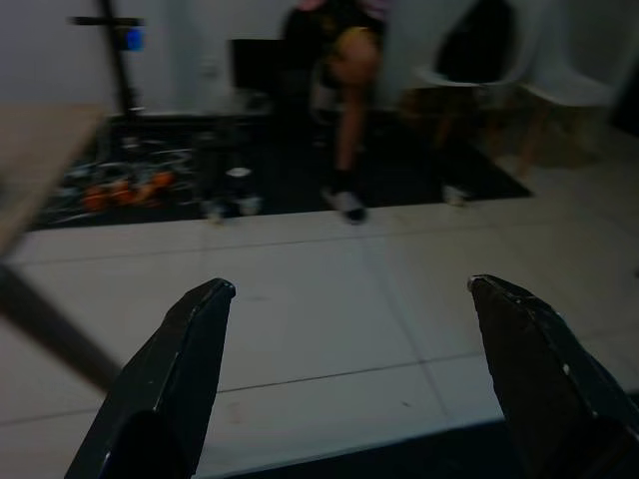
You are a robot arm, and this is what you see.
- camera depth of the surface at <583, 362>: 7.3 cm
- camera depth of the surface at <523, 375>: 8.3 cm
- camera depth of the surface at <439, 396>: 93.0 cm
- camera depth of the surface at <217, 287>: 10.2 cm
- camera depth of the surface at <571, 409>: 6.7 cm
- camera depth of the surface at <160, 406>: 6.5 cm
